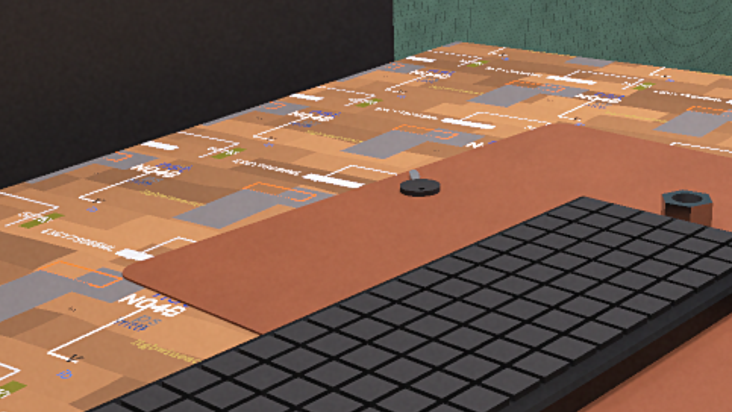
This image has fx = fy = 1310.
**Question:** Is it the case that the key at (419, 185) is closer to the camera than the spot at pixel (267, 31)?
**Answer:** Yep

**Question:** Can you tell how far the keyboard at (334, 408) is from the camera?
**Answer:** 48.1 cm

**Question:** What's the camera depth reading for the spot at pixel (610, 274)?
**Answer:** 59.2 cm

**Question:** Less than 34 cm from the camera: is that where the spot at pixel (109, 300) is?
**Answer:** Nope

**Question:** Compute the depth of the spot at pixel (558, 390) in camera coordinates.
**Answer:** 49.3 cm

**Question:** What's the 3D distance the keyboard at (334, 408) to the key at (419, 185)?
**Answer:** 30.3 cm

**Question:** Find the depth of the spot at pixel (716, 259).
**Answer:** 60.8 cm

